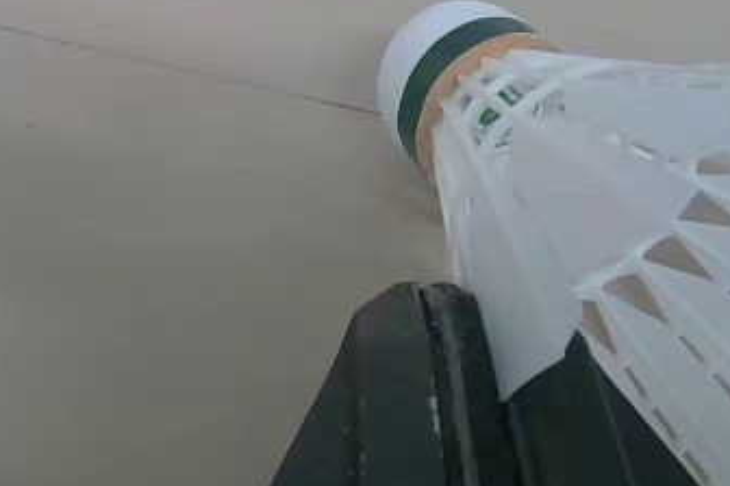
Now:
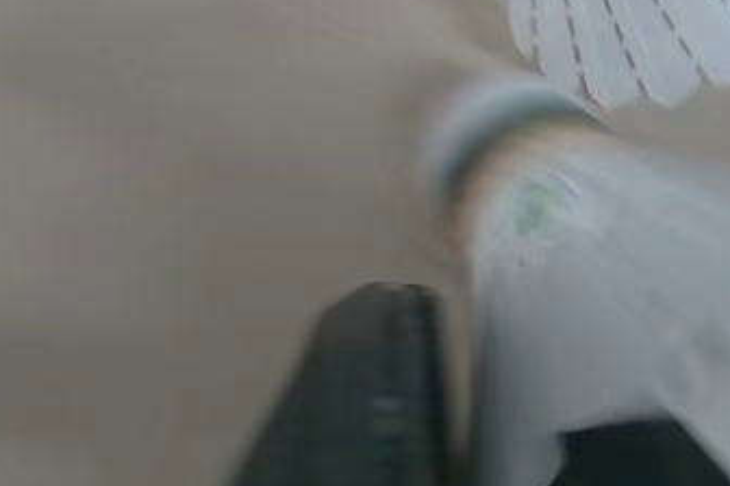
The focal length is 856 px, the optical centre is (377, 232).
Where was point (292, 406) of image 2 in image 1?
on the gripper
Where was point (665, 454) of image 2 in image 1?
on the gripper
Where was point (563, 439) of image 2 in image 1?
on the gripper
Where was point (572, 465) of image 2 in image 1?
on the gripper
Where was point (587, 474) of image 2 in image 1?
on the gripper
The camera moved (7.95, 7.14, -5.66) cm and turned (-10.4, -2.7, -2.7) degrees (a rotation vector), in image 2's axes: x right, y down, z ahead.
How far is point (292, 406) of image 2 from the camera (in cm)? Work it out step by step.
Match in image 1: it moves with the camera, so can't triangulate
Depth ≈ 7.2 cm
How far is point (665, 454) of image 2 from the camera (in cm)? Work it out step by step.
Match in image 1: it moves with the camera, so can't triangulate
Depth ≈ 6.8 cm
